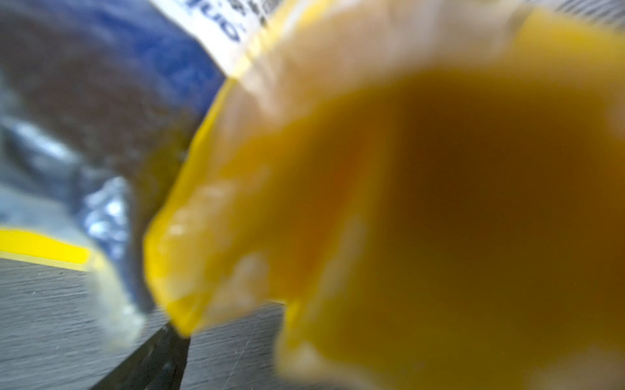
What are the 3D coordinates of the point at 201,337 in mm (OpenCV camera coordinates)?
(-67, 91, 151)

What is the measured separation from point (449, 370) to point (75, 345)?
0.21m

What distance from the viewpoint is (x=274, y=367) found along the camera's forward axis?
14.6 cm

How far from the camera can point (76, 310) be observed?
0.15 meters

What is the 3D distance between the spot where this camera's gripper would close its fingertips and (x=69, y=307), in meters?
0.17

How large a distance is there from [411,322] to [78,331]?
0.20 meters

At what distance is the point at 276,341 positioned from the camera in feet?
0.51

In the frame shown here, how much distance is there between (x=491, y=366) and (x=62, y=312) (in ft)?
0.81

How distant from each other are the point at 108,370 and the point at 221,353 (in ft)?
0.22

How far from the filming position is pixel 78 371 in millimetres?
132

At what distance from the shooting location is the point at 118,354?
0.458 ft

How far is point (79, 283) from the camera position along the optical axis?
163 millimetres

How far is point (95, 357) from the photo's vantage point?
0.451 feet

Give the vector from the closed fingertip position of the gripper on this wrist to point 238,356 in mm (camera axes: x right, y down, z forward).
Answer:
(-40, 50, 53)

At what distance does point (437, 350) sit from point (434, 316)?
0.01 metres

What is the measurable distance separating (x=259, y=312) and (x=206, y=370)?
0.04m

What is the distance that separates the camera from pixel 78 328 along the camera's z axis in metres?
0.15

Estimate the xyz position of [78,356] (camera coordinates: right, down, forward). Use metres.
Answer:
(-0.138, 0.094, 0.137)

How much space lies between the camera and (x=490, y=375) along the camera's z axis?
8.7 cm

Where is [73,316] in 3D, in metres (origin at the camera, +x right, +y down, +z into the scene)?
(-0.155, 0.077, 0.150)
